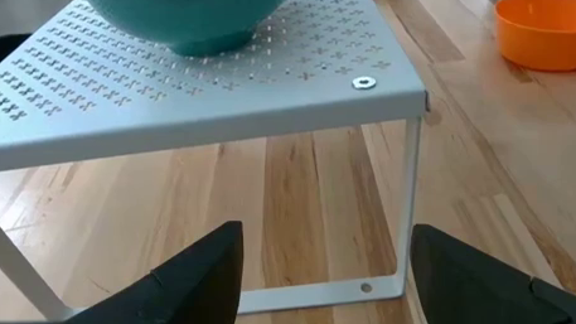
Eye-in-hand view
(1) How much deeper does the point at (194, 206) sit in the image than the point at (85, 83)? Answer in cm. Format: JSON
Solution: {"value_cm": 12.7}
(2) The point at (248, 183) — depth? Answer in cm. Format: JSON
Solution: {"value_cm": 33.6}
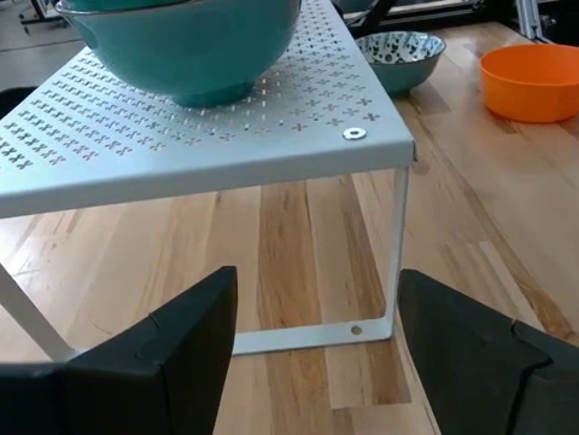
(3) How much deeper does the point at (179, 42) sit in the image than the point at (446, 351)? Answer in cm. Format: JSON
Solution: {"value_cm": 7.3}
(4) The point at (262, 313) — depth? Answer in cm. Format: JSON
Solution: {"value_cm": 26.6}
